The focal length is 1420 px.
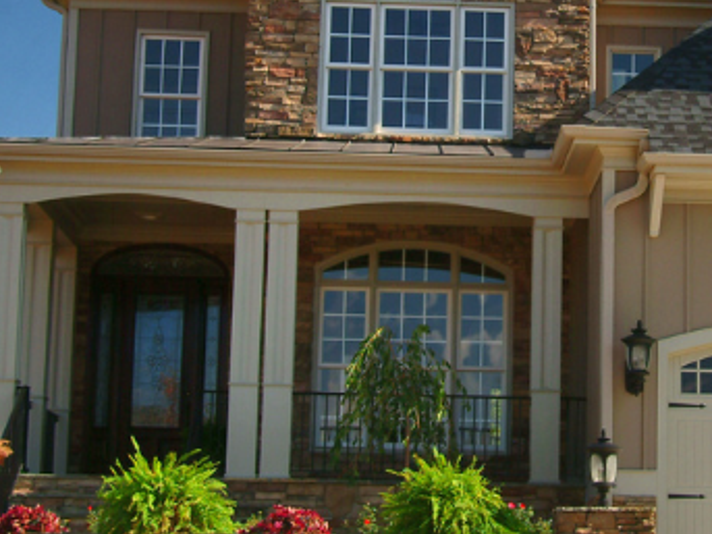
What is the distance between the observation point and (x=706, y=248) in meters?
13.2

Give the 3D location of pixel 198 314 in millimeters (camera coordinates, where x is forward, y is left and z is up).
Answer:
(17856, 1910, -578)

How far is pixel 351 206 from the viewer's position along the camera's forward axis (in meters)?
15.8

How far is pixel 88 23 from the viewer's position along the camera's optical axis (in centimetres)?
1768

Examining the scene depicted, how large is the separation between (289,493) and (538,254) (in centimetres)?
345

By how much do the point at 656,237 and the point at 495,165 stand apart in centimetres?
206

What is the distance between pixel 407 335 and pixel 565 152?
356cm

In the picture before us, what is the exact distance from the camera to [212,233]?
17440mm

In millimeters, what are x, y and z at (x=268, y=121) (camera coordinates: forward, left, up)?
(15792, 948, 1596)

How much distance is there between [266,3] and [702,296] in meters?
6.01

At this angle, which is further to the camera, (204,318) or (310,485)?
(204,318)

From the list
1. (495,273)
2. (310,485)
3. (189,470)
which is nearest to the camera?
(189,470)

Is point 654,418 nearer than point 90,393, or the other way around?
point 654,418

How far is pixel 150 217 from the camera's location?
17.2 metres

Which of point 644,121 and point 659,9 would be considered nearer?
point 644,121

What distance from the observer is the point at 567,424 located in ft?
50.2

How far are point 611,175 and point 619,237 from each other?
0.60 m

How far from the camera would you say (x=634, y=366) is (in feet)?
41.9

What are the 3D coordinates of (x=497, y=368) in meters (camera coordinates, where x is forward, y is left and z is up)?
(16.38, -1.62, -1.17)

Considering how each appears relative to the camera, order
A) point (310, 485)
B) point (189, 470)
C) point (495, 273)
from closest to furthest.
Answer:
1. point (189, 470)
2. point (310, 485)
3. point (495, 273)

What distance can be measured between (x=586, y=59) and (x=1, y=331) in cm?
684

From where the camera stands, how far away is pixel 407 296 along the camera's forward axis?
1662cm

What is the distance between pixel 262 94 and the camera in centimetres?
1583
